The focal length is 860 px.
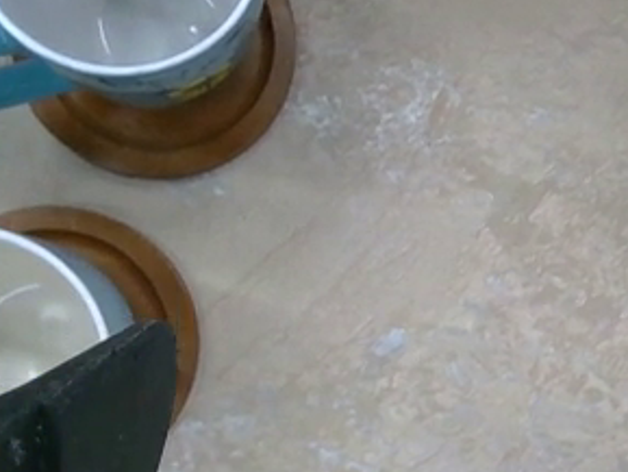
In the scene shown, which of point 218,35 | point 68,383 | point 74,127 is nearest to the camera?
point 68,383

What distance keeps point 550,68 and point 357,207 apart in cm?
10.7

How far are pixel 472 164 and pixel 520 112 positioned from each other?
32 mm

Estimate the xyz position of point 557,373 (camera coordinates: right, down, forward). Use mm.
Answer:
(106, 60, 362)

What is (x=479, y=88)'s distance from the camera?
1.205 ft

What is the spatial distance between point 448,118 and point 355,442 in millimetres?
143

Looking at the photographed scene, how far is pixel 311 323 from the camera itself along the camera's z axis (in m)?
0.358

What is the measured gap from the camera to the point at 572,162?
36.8cm

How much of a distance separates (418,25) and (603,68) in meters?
0.086

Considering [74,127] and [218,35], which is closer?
[218,35]

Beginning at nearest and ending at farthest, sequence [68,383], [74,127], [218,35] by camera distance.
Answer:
[68,383], [218,35], [74,127]

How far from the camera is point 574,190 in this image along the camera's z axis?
0.367 metres

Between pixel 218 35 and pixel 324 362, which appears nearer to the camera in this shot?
pixel 218 35

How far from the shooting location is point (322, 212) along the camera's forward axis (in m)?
0.361

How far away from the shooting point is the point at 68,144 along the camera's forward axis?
13.87 inches

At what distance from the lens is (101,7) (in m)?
0.343

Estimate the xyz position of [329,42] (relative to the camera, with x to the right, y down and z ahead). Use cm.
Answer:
(0.7, -8.2, 36.5)

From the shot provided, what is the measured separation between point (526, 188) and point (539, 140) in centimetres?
2.2

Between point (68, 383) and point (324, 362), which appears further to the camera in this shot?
point (324, 362)

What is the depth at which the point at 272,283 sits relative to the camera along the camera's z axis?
0.358 metres

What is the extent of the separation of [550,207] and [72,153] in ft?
0.657

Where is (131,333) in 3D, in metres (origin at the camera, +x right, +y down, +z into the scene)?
(-0.028, 0.015, 0.138)

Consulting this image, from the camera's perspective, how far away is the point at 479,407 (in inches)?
14.14
